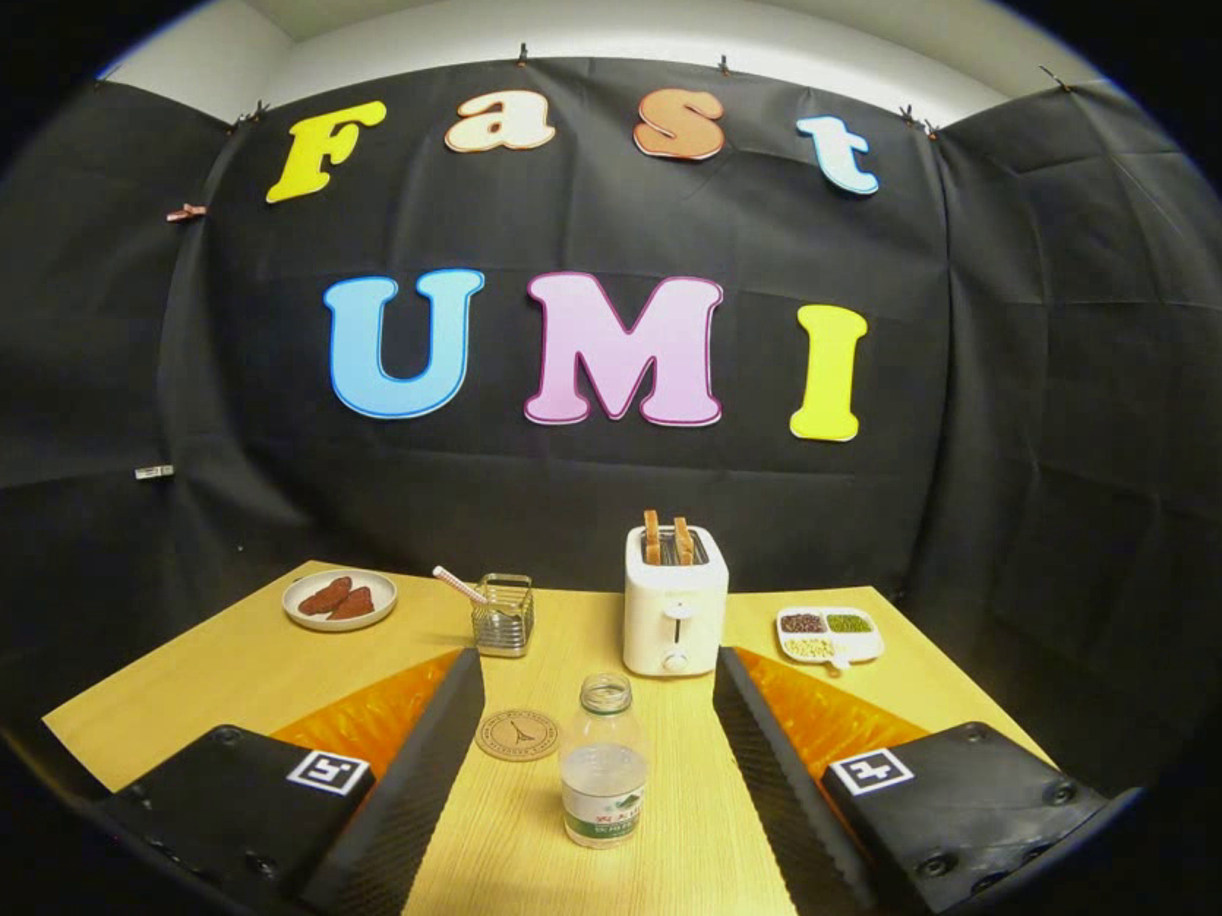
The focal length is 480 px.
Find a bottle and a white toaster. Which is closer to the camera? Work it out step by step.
Bottle: pixel (606, 745), depth ≈ 24.1 cm
White toaster: pixel (672, 591), depth ≈ 51.8 cm
Comparison: 24.1 < 51.8
Closer: bottle
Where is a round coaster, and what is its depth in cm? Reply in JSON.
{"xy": [515, 738], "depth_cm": 40.5}
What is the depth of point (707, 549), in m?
0.61
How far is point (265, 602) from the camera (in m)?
0.67
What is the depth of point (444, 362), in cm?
80.0
